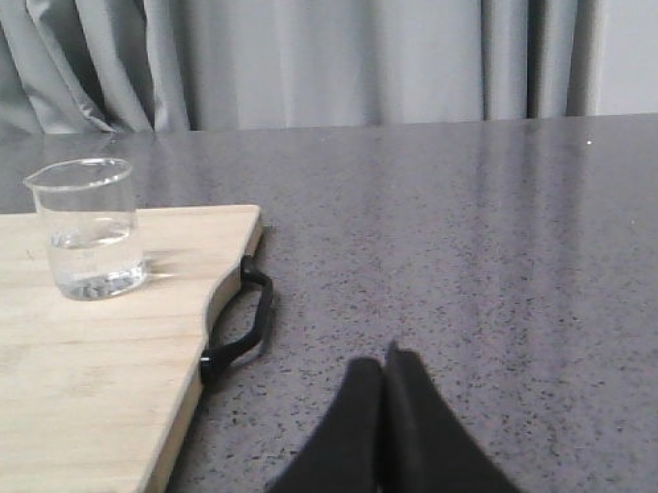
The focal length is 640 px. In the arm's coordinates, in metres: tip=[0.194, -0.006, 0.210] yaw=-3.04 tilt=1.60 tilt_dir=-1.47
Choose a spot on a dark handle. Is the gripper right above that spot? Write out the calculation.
Dark handle: pixel (216, 358)
Spot straight below the gripper: below the picture
Gap right in the picture ≈ -0.080 m
Gap up in the picture ≈ 0.148 m
Picture right, in the arm's axes = (cos(yaw), sin(yaw)) = (cos(-3.04), sin(-3.04)) = (-0.995, -0.101)
Picture up, in the arm's axes = (-sin(yaw), cos(yaw)) = (0.101, -0.995)
Move = gap right · picture right + gap up · picture up = -0.080 · (-0.995, -0.101) + 0.148 · (0.101, -0.995) = (0.095, -0.139) m
Target = tip + move = (0.194, -0.006) + (0.095, -0.139) = (0.289, -0.145) m
Length of the move = √(0.095² + (-0.139)²) = 0.168 m
Lined up (within 0.02 m)? 0.168 ≥ 0.02, so no
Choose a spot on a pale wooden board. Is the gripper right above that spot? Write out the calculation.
Pale wooden board: pixel (81, 390)
Spot straight below the gripper: below the picture
Gap right in the picture ≈ -0.125 m
Gap up in the picture ≈ 0.119 m
Picture right, in the arm's axes = (cos(yaw), sin(yaw)) = (cos(-3.04), sin(-3.04)) = (-0.995, -0.101)
Picture up, in the arm's axes = (-sin(yaw), cos(yaw)) = (0.101, -0.995)
Move = gap right · picture right + gap up · picture up = -0.125 · (-0.995, -0.101) + 0.119 · (0.101, -0.995) = (0.136, -0.106) m
Target = tip + move = (0.194, -0.006) + (0.136, -0.106) = (0.330, -0.112) m
Length of the move = √(0.136² + (-0.106)²) = 0.172 m
Lined up (within 0.02 m)? 0.172 ≥ 0.02, so no
